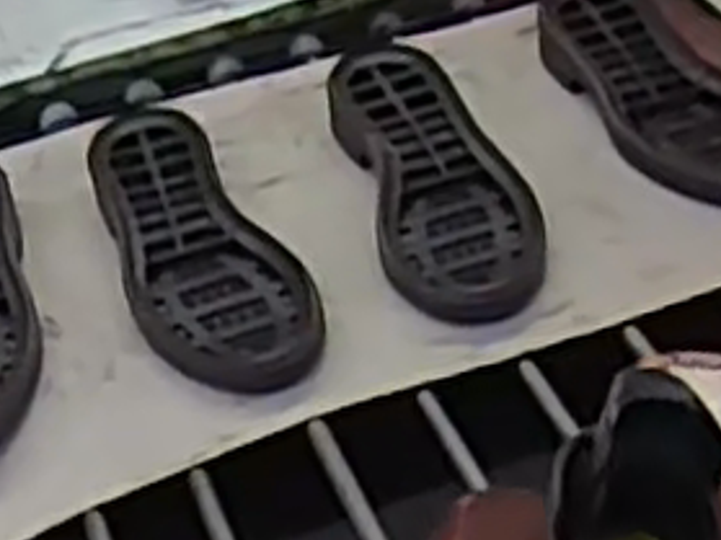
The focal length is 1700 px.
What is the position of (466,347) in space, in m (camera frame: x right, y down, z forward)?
(0.054, 0.040, 0.869)

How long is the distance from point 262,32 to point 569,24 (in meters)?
0.21

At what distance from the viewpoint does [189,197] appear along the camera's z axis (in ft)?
3.20

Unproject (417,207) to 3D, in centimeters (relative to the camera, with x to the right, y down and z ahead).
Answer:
(3.2, -3.5, 96.6)

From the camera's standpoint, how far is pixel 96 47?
1124mm

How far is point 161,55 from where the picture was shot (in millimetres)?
1138

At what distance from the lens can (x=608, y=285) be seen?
89.4cm

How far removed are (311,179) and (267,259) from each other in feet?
0.33

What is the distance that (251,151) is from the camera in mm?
1052

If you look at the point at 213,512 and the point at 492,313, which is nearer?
the point at 213,512

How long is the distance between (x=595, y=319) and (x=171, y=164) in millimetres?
275

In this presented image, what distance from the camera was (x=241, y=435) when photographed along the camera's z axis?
2.710 ft

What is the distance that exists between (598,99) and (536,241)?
14.5cm

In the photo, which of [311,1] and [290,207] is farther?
[311,1]

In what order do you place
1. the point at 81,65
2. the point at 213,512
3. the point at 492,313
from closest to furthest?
the point at 213,512 → the point at 492,313 → the point at 81,65

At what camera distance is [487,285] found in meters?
0.91

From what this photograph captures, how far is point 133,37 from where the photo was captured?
113.4 cm

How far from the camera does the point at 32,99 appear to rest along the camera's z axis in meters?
1.11

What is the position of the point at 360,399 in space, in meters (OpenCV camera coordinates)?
(0.000, 0.065, 0.849)

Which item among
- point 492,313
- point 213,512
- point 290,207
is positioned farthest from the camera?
point 290,207

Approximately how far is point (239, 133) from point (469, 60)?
0.17 meters

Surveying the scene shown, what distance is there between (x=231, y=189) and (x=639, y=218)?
247 mm
